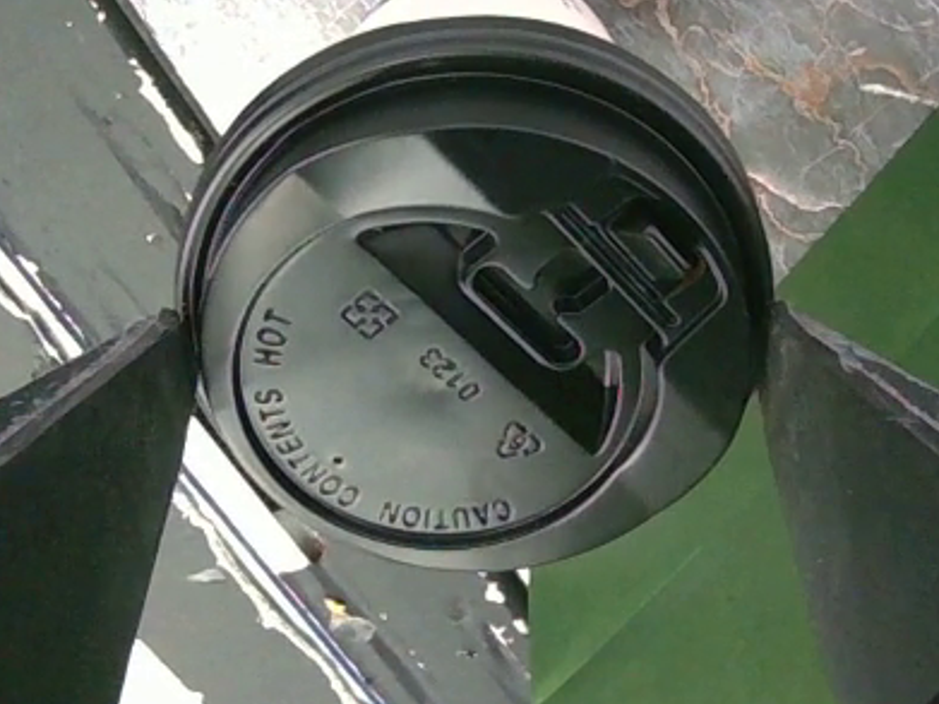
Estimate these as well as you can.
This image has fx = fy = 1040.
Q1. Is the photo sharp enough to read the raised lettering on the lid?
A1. Yes, though slightly soft

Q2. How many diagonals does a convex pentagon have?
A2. A convex pentagon has five diagonals.

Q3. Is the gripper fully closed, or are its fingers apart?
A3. Fingers apart, not fully closed

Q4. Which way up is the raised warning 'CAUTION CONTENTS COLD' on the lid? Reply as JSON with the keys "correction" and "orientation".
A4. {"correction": "The warning says CAUTION CONTENTS HOT, not COLD", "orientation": "roughly upside down, curving along the lid's edge"}

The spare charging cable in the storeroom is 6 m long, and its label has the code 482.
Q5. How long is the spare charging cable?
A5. 6 m

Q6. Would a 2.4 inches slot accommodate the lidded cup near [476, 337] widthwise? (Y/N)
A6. N

